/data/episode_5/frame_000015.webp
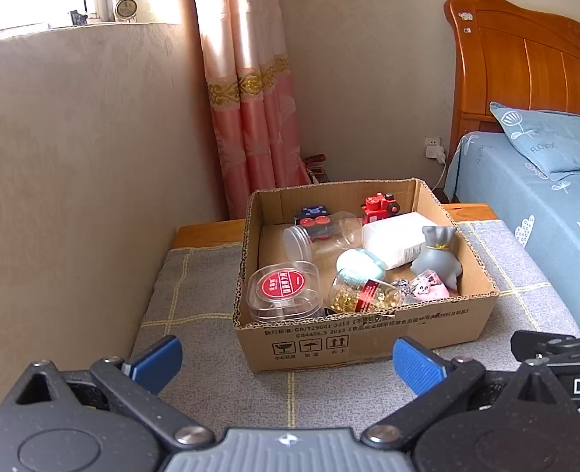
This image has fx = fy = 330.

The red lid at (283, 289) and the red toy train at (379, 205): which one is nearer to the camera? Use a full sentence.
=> Between the red lid at (283, 289) and the red toy train at (379, 205), the lens is nearest to the red lid.
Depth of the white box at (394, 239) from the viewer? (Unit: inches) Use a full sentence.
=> The range from the camera to the white box at (394, 239) is 14.8 inches.
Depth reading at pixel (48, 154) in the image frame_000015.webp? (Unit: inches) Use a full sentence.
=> The estimated depth of pixel (48, 154) in the image frame_000015.webp from the camera is 9.0 inches.
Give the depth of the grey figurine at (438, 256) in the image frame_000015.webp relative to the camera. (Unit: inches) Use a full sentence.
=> The depth at the grey figurine at (438, 256) in the image frame_000015.webp is 13.3 inches.
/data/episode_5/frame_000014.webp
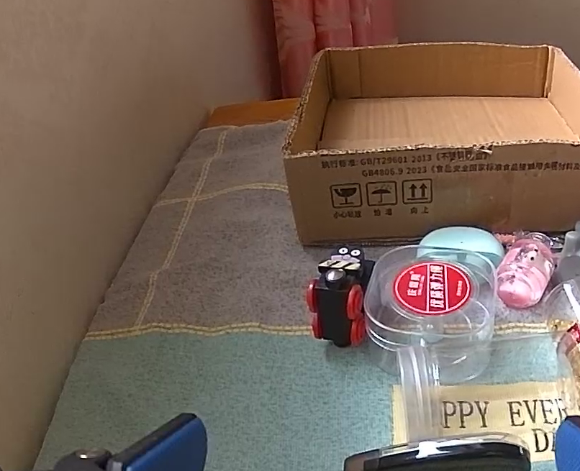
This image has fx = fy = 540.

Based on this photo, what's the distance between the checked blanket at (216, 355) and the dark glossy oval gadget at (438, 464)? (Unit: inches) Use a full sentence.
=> The distance of the checked blanket at (216, 355) from the dark glossy oval gadget at (438, 464) is about 6.5 inches.
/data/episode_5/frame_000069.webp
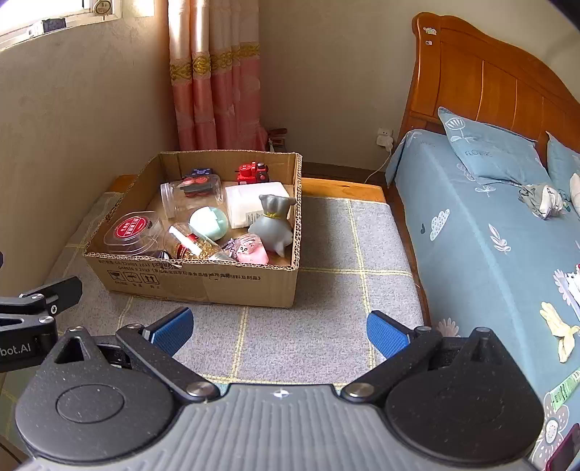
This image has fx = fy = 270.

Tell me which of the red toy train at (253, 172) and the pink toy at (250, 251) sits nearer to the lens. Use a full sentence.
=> Of the red toy train at (253, 172) and the pink toy at (250, 251), the shallower in depth is the pink toy.
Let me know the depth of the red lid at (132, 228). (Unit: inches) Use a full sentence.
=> Measured from the camera, the red lid at (132, 228) is 12.0 inches away.
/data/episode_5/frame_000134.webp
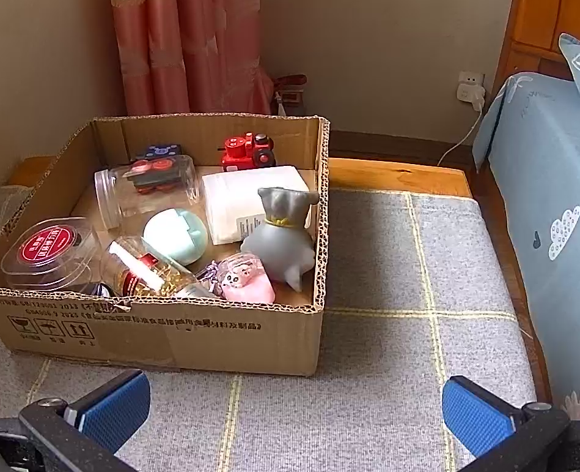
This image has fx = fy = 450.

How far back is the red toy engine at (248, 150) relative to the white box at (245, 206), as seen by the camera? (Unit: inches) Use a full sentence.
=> Depth-wise, the red toy engine at (248, 150) exceeds the white box at (245, 206) by 2.2 inches.
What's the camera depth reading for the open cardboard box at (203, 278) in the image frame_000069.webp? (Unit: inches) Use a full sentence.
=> The open cardboard box at (203, 278) in the image frame_000069.webp lies at roughly 10.8 inches from the camera.
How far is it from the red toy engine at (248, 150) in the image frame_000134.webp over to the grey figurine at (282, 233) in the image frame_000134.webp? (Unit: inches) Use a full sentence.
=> Measured in 3D, the distance from the red toy engine at (248, 150) in the image frame_000134.webp to the grey figurine at (282, 233) in the image frame_000134.webp is 4.9 inches.
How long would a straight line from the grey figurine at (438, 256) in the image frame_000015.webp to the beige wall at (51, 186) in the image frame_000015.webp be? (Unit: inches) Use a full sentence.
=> Between the grey figurine at (438, 256) in the image frame_000015.webp and the beige wall at (51, 186) in the image frame_000015.webp, the distance is 15.8 inches.
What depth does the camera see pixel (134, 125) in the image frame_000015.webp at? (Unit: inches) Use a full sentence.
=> Pixel (134, 125) in the image frame_000015.webp appears at a camera distance of 15.9 inches.
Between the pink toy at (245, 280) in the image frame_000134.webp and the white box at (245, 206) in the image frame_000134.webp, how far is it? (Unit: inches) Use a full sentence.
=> The distance separating the white box at (245, 206) in the image frame_000134.webp and the pink toy at (245, 280) in the image frame_000134.webp is roughly 2.8 inches.
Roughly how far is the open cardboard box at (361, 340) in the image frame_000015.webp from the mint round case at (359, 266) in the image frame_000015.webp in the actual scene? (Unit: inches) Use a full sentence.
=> Measured point to point, the open cardboard box at (361, 340) in the image frame_000015.webp and the mint round case at (359, 266) in the image frame_000015.webp are 4.1 inches apart.
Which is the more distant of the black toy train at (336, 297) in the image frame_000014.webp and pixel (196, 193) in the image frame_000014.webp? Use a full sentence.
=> Of the black toy train at (336, 297) in the image frame_000014.webp and pixel (196, 193) in the image frame_000014.webp, the more remote from the camera is pixel (196, 193) in the image frame_000014.webp.
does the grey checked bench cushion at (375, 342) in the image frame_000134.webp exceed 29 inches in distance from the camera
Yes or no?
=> No.
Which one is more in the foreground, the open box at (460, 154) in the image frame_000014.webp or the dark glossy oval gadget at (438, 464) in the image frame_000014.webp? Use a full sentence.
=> From the camera's viewpoint, the closer of the open box at (460, 154) in the image frame_000014.webp and the dark glossy oval gadget at (438, 464) in the image frame_000014.webp is the dark glossy oval gadget.
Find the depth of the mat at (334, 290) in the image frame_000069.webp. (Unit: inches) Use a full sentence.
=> The photo places the mat at (334, 290) in the image frame_000069.webp at a depth of 13.3 inches.
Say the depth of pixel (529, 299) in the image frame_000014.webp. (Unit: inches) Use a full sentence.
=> By my estimate, pixel (529, 299) in the image frame_000014.webp is 12.1 inches from the camera.
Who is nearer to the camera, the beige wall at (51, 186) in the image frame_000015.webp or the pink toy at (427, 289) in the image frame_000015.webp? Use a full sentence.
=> Comparing the beige wall at (51, 186) in the image frame_000015.webp with the pink toy at (427, 289) in the image frame_000015.webp, the nearer to the camera is the beige wall.
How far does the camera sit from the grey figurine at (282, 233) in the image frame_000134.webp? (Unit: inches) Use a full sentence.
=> The depth at the grey figurine at (282, 233) in the image frame_000134.webp is 13.0 inches.
